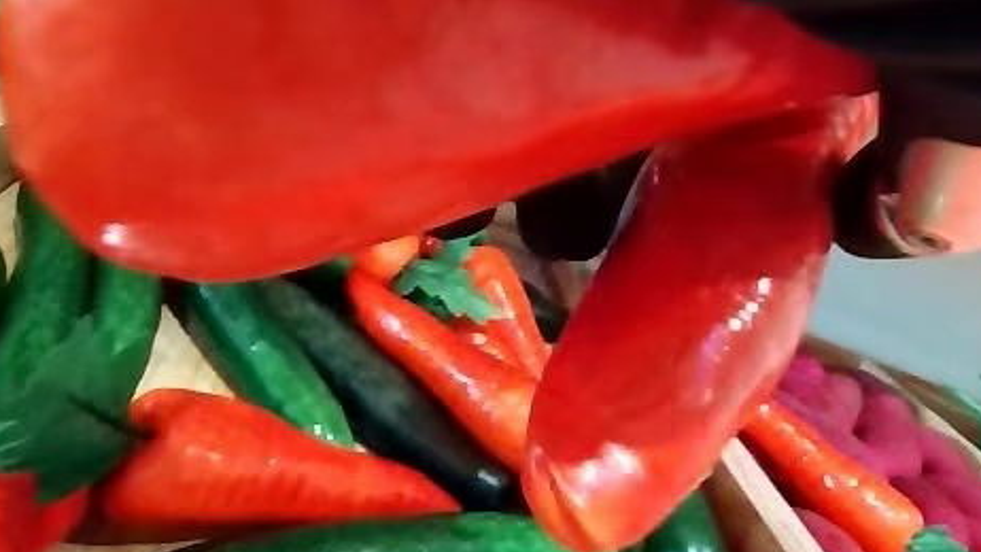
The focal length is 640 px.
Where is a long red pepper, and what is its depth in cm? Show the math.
Position in the image: (680, 308)
Endpoints: (595, 277), (774, 375)
Size in pixels = √((774 - 595)² + (375 - 277)²) = 204 px
True size ≈ 2.9 cm
Distance from the camera = focal length × true size / size in pixels = 640 × 2.9 / 204 = 9.1 cm
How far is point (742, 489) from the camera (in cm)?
28.9
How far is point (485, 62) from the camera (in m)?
0.063
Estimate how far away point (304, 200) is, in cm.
6.4
